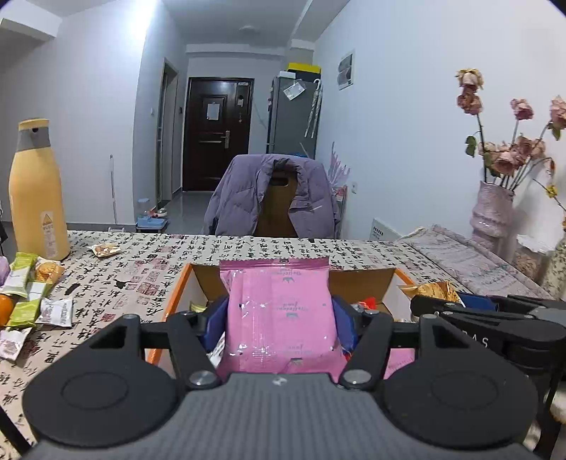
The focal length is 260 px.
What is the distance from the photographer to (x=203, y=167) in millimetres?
4431

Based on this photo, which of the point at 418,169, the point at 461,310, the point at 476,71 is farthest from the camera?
the point at 418,169

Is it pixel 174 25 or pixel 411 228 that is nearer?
pixel 411 228

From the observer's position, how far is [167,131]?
348.2 cm

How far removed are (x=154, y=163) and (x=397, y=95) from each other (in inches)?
114.05

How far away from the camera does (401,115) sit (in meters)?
1.284

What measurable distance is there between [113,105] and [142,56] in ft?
1.914

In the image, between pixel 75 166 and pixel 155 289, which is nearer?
pixel 155 289

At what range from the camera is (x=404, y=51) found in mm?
1138

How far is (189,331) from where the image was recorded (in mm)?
85

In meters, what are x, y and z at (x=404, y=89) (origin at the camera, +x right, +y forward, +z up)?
(0.696, 1.215, 0.828)

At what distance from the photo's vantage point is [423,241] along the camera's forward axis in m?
0.758

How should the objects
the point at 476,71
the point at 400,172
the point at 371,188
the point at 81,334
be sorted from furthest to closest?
the point at 371,188, the point at 400,172, the point at 476,71, the point at 81,334

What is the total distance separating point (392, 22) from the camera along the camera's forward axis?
1176 mm

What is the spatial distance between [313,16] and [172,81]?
2.276m

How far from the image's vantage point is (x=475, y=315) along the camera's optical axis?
12.8 cm

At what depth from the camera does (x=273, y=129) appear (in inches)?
112.77

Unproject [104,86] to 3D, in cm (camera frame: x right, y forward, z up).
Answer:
(-179.1, 191.0, 151.4)

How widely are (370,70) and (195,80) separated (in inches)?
138.09

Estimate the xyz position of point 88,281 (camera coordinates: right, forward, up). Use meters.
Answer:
(-0.351, 0.384, -0.083)

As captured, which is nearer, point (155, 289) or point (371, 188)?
point (155, 289)

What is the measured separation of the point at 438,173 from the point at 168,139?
3.679 m

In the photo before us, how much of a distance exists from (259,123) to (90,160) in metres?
2.993
